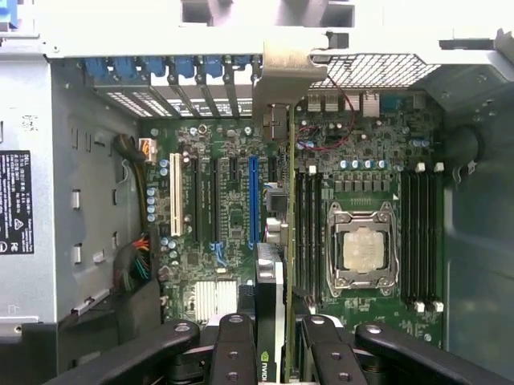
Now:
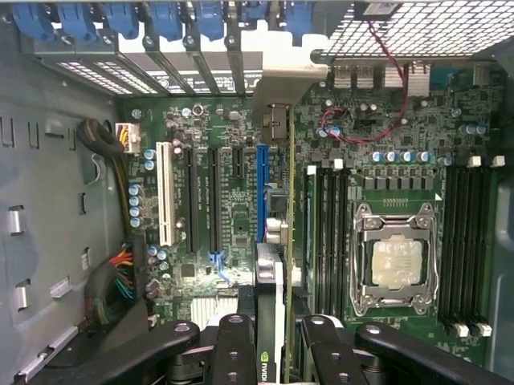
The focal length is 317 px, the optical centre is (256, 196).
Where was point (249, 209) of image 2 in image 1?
[243, 207]
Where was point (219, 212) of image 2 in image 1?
[219, 209]
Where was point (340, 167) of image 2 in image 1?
[314, 172]
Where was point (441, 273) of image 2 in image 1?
[401, 259]
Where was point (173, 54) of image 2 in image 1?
[187, 87]
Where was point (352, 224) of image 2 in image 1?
[326, 219]
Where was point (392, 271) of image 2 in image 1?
[360, 257]
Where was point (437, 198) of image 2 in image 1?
[394, 198]
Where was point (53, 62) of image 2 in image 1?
[104, 92]
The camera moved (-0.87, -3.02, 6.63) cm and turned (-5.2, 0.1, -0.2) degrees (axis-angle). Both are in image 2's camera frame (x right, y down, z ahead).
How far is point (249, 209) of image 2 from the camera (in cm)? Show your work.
In image 1: (243, 207)
Lens distortion: small
Corrected for the turn = (243, 207) rotated by (5.2, -0.1, 0.2) degrees = (242, 178)
Disparity in y = 178 - 209 = -31 px
Pixels from centre = 178 - 196 = -18 px
Depth = (focal length * move down - pixels from centre * move ahead) / disparity = (317 * (-3.02) - (-18) * 6.63) / (-31) = (-957.34 - (-119.34)) / (-31) = -838 / (-31) = 27.0 cm
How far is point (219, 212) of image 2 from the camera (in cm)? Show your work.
In image 1: (219, 209)
Lens distortion: small
Corrected for the turn = (219, 209) rotated by (5.2, -0.1, 0.2) degrees = (218, 180)
Disparity in y = 180 - 212 = -32 px
Pixels from centre = 180 - 196 = -16 px
Depth = (focal length * move down - pixels from centre * move ahead) / disparity = (317 * (-3.02) - (-16) * 6.63) / (-32) = (-957.34 - (-106.08)) / (-32) = -851.26 / (-32) = 26.6 cm
